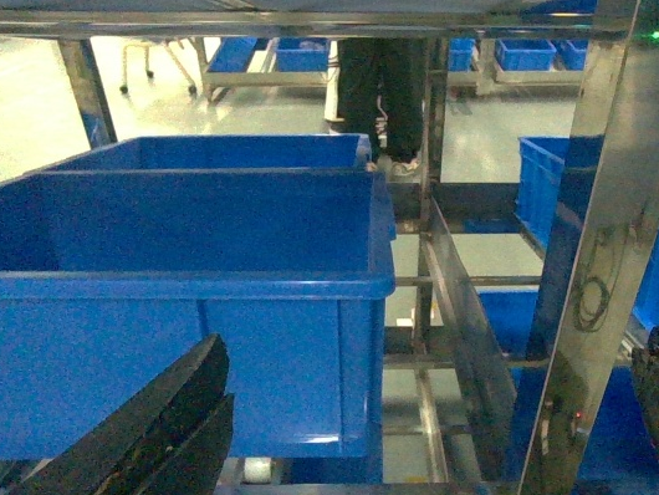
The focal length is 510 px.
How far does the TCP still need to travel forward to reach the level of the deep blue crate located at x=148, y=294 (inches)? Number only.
7.6

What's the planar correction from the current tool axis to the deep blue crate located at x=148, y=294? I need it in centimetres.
left 17.1, then down 14.0

